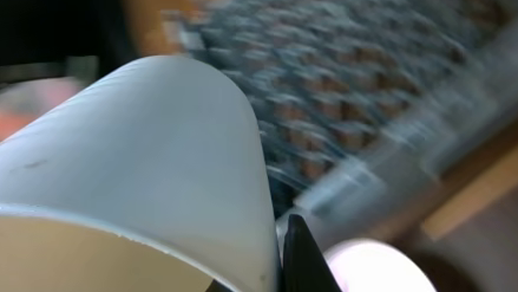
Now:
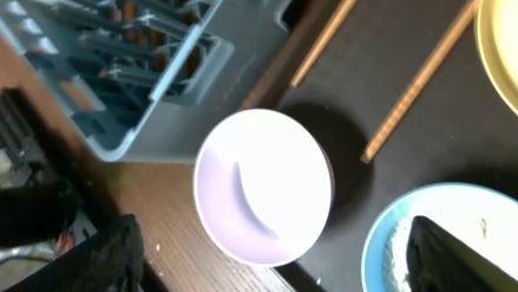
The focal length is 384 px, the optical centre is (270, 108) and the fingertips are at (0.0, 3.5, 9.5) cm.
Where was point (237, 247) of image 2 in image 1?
out of view
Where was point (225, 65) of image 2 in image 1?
[371, 199]
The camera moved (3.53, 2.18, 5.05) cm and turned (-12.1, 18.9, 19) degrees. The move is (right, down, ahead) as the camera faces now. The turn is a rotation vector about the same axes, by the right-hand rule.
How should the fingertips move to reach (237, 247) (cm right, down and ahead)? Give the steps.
In image 1: out of view, so can't triangulate
Depth ~ 31.1 cm
Right of the camera = (x - centre x) * depth / focal length = (237 - 270) * 31.1 / 384 = -2.7 cm
Down from the camera = (y - centre y) * depth / focal length = (247 - 108) * 31.1 / 384 = 11.3 cm
Offset = (right, down, depth) - fingertips = (-2.7, 11.3, 31.1) - (0.0, 3.5, 9.5) = (-2.7, 7.8, 21.6) cm
If I closed now, would that point be between the fingertips? no
